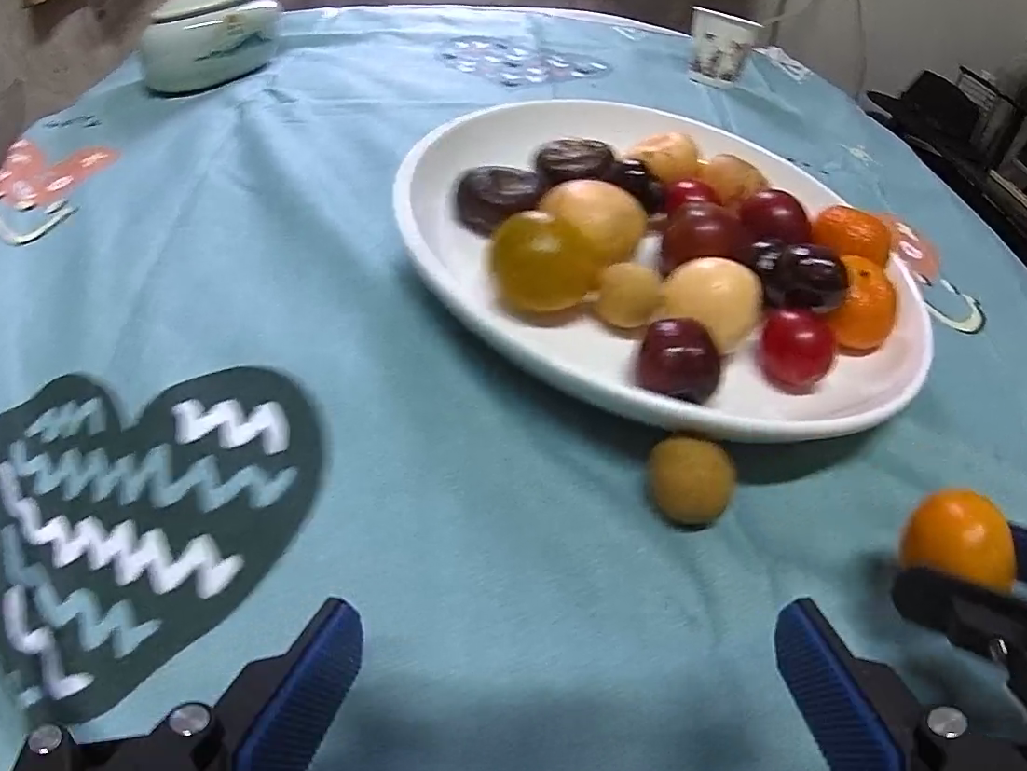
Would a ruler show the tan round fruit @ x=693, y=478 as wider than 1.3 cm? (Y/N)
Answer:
Y
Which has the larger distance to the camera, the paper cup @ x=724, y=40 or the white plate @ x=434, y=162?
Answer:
paper cup
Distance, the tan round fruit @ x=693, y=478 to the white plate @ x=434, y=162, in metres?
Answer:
0.185
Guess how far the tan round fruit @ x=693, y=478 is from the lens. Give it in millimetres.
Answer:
167
